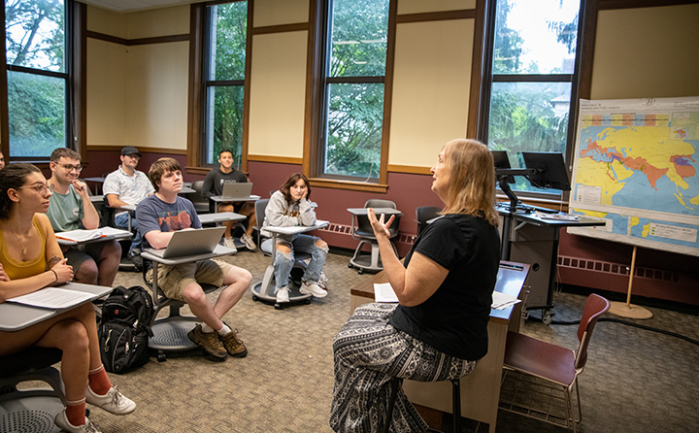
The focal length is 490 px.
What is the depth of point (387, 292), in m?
2.30
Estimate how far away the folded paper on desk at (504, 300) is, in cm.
234.4
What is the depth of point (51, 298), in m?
1.98
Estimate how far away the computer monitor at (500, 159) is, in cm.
437.5
